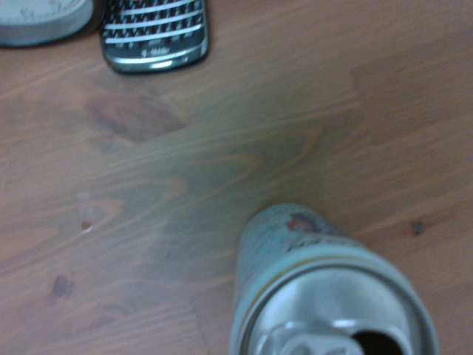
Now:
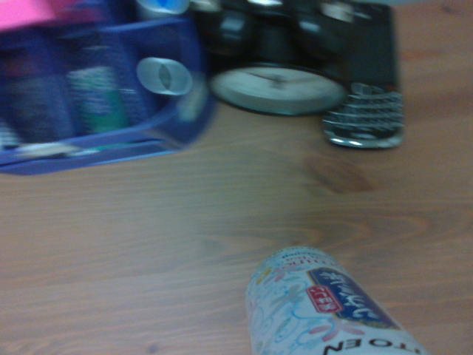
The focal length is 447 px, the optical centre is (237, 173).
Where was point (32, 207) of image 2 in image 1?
out of view
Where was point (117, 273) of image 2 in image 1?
out of view
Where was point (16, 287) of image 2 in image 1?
out of view
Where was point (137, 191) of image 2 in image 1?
out of view
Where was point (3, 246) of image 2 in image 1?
out of view
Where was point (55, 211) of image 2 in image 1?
out of view
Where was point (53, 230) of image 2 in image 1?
out of view
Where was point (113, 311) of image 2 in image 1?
out of view
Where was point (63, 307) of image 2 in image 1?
out of view
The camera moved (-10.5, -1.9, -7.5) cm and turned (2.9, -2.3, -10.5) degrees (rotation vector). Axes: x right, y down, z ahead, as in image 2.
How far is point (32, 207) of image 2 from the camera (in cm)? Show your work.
Same point in image 1: out of view, so can't triangulate
Estimated depth ≈ 38.6 cm
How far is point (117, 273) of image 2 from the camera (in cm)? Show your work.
Same point in image 1: out of view, so can't triangulate
Estimated depth ≈ 38.1 cm
